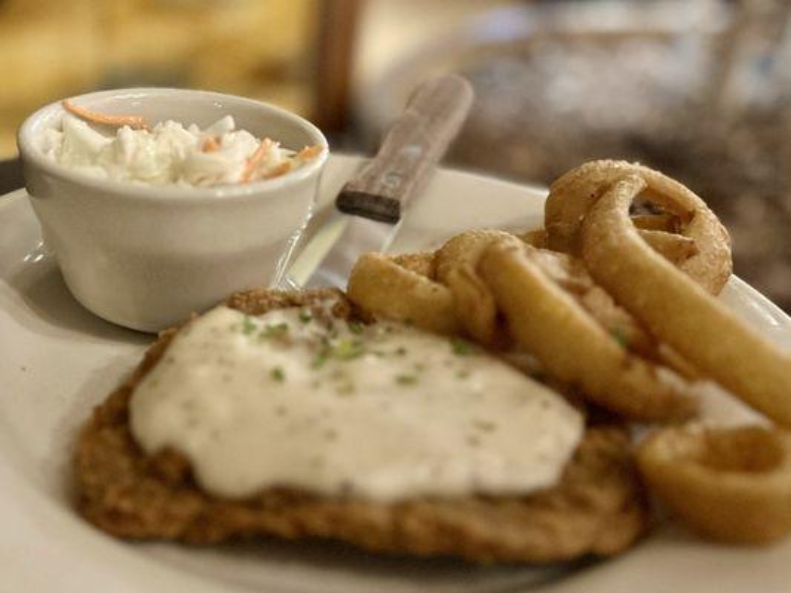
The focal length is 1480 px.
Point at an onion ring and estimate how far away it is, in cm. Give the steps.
Pixel: (576, 340)
Endpoints: (481, 258), (678, 418)
Apparent size = √((678 − 481)² + (418 − 258)²) = 254 px
Physical size ≈ 6.6 cm
Distance = focal length × physical size ÷ apparent size = 1480 × 6.6 ÷ 254 = 38.5 cm
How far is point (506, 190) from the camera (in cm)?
53.6
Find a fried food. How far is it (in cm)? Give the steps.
Pixel: (374, 527)
Endpoints: (76, 464), (646, 518)
Apparent size = √((646 − 76)² + (518 − 464)²) = 573 px
Physical size ≈ 13.6 cm
Distance = focal length × physical size ÷ apparent size = 1480 × 13.6 ÷ 573 = 35.1 cm
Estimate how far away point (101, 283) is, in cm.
43.3
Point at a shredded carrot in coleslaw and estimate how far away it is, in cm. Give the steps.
Pixel: (104, 117)
Endpoints: (61, 104), (147, 126)
Apparent size = √((147 − 61)² + (126 − 104)²) = 89 px
Physical size ≈ 2.8 cm
Distance = focal length × physical size ÷ apparent size = 1480 × 2.8 ÷ 89 = 46.6 cm
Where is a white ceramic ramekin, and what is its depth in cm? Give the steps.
Pixel: (169, 223)
Endpoints: (42, 229), (315, 193)
Apparent size = √((315 − 42)² + (229 − 193)²) = 275 px
Physical size ≈ 8.0 cm
Distance = focal length × physical size ÷ apparent size = 1480 × 8.0 ÷ 275 = 43.1 cm
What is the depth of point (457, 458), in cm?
35.1
